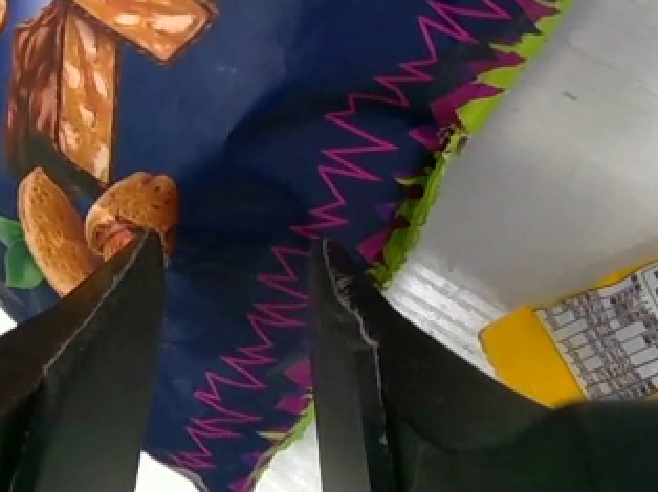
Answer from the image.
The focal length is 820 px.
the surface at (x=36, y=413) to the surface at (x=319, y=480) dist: 16.2 cm
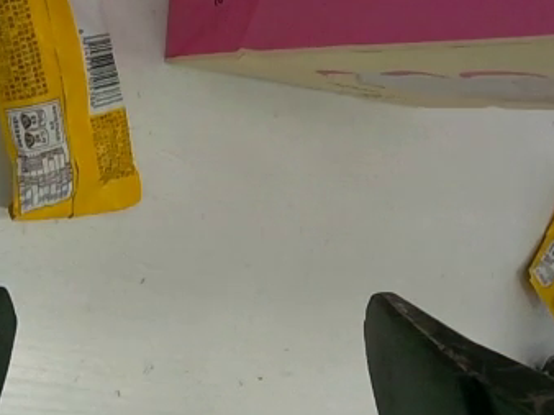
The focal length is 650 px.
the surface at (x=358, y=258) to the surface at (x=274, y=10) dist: 20.6 cm
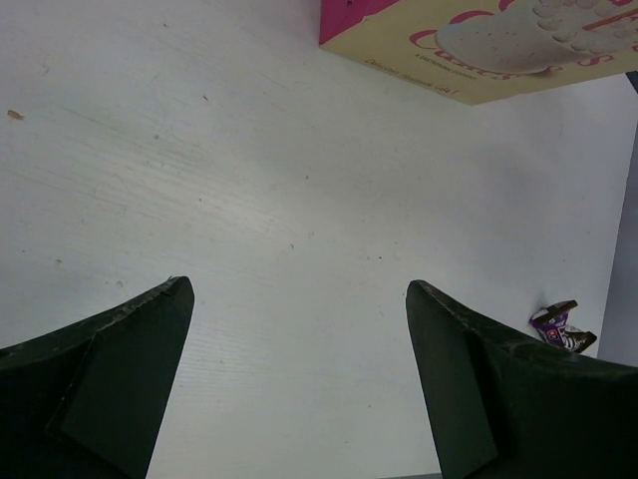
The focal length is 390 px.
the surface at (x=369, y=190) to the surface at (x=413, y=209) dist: 6.0 cm
